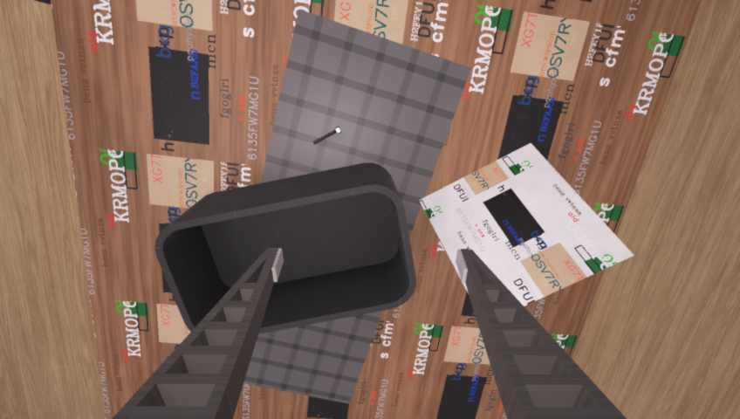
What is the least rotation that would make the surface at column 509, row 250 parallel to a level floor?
Around 57 deg.

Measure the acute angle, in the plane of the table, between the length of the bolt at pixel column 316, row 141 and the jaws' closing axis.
Around 28 deg.

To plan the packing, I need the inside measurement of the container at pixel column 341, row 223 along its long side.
Around 24.5 centimetres.

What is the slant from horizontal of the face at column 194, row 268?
Around 90 deg.

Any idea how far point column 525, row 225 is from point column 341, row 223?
Around 22.3 centimetres.

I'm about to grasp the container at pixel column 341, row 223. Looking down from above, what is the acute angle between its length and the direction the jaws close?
Around 11 deg.

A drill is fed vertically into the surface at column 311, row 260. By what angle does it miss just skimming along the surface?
Around 90 deg.

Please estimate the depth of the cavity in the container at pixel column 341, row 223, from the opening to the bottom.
Around 9.8 centimetres.

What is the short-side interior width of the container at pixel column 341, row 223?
Around 13.1 centimetres.

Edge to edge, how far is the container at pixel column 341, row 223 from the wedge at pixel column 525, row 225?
Around 2.9 centimetres.

